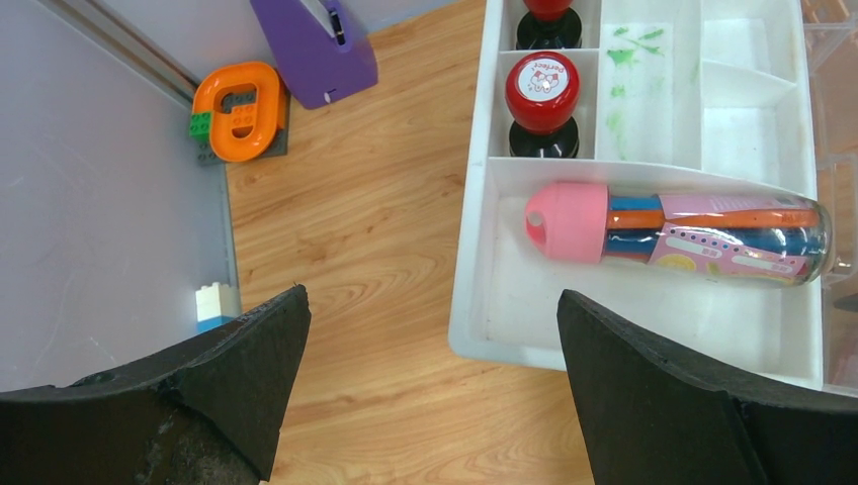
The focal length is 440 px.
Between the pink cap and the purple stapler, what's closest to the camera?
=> pink cap
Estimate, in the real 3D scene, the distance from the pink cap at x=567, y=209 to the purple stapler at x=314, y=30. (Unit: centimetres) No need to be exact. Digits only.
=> 38
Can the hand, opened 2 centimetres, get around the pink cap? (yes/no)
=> No.
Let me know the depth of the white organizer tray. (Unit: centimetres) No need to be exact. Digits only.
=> 23
